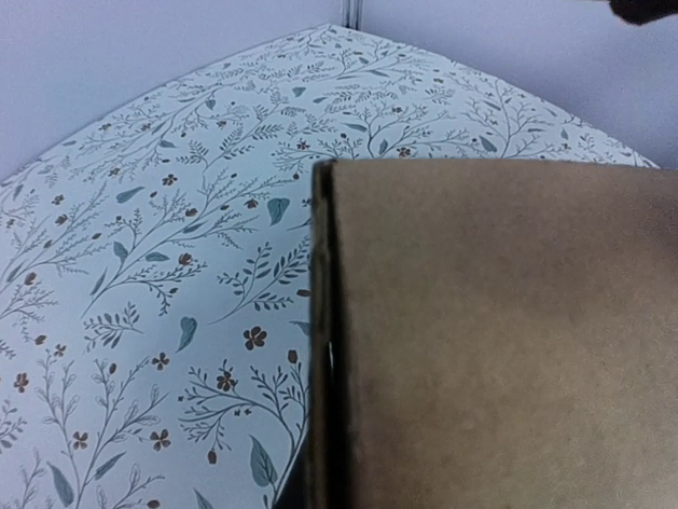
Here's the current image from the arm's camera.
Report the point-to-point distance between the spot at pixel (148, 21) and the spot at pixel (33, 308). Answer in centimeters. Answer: Just about 41.6 centimeters.
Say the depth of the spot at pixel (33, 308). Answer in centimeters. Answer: The camera is 23.9 centimeters from the spot at pixel (33, 308).
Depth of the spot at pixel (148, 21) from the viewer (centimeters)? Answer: Maybe 40.4 centimeters.
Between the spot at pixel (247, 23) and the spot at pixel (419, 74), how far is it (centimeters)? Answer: They're about 31.0 centimeters apart.
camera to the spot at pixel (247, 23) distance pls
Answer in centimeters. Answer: I'd estimate 53.4 centimeters.
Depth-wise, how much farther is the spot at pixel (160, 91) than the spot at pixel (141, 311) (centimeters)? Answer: My estimate is 22.4 centimeters.
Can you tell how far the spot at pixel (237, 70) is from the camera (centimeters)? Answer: The spot at pixel (237, 70) sits about 50.5 centimeters away.
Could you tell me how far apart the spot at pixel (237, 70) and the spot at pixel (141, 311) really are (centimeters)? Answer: I'd say 41.6 centimeters.
